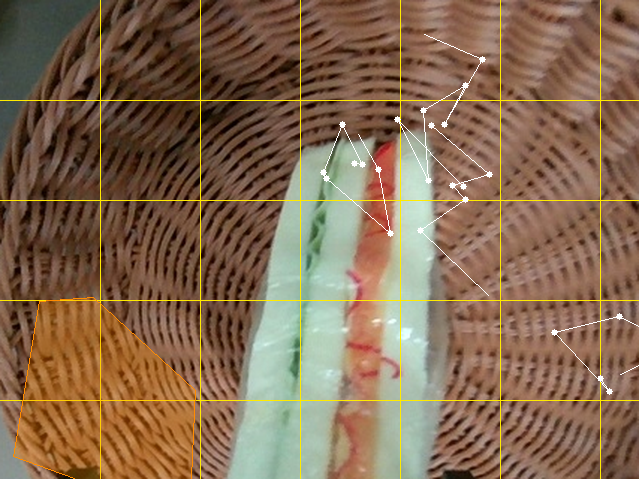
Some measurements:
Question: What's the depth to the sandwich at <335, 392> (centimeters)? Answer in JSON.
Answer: {"answer_cm": 15.3}

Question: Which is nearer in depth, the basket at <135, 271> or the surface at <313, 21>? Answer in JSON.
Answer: {"answer": "surface at <313, 21>"}

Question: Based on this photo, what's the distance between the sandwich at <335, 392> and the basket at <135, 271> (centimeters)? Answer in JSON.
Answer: {"answer_cm": 13.6}

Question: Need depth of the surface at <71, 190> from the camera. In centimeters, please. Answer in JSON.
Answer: {"answer_cm": 22.5}

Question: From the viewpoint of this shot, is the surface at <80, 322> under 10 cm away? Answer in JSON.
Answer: {"answer": false}

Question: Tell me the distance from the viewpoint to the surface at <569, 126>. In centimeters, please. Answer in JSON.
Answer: {"answer_cm": 21.1}

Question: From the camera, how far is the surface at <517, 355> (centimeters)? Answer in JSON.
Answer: {"answer_cm": 22.2}

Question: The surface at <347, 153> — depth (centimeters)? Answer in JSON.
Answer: {"answer_cm": 20.5}

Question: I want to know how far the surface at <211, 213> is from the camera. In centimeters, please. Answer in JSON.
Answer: {"answer_cm": 24.0}

